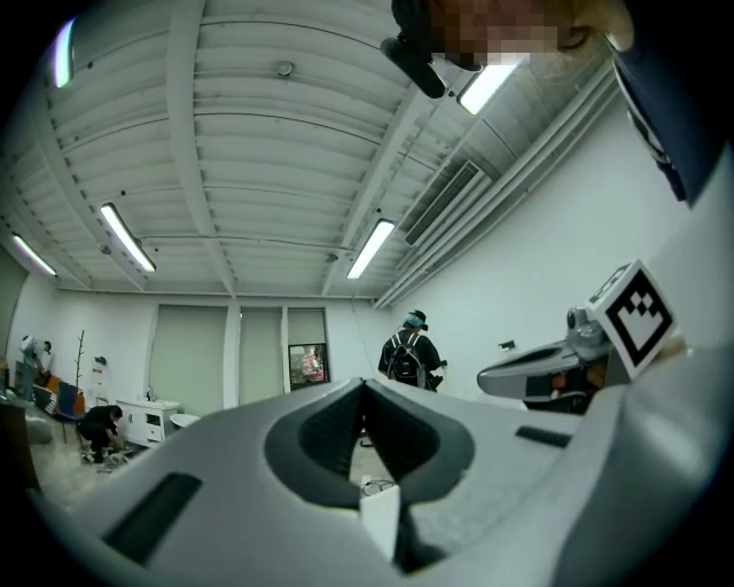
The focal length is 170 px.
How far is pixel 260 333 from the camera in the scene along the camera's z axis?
281.8 cm

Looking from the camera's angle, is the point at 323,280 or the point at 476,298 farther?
the point at 323,280

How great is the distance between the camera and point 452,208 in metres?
1.840

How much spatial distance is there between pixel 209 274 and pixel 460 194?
147.31 inches

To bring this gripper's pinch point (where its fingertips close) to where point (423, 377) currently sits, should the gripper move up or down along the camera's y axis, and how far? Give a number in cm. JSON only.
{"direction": "down", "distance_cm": 62.7}

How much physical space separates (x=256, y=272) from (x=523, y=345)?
386.0 cm

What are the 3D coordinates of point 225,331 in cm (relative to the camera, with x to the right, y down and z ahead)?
(-236.4, 67.9, 243.2)

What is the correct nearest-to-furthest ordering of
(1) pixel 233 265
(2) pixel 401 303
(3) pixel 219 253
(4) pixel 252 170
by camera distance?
1. (4) pixel 252 170
2. (3) pixel 219 253
3. (1) pixel 233 265
4. (2) pixel 401 303

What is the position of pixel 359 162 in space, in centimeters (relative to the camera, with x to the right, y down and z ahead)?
(-5.1, -122.2, 140.3)

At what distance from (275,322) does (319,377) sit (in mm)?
1302

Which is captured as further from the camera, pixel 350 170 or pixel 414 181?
pixel 414 181

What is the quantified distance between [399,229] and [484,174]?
124.7cm

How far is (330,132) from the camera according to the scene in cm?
111.1

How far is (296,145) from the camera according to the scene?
114.1cm

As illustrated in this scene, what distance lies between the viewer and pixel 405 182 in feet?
5.425

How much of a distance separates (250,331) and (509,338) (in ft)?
12.922

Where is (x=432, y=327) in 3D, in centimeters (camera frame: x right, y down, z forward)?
(116.2, 60.7, 281.5)

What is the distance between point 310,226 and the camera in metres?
2.012

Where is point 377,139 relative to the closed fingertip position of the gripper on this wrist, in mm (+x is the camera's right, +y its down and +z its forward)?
(104, -1382, 1103)

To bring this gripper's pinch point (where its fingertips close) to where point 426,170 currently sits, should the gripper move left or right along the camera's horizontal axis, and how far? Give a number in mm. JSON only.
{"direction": "right", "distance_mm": 628}

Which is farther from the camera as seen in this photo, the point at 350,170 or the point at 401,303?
the point at 401,303

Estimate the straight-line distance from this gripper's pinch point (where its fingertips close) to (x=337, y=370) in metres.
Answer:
3.199

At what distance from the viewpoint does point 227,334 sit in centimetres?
243.6

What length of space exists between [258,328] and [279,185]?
8.106 feet

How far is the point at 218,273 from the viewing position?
2.063 metres

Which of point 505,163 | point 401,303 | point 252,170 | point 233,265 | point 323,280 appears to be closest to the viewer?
point 252,170

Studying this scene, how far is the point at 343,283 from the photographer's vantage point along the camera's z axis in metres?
3.371
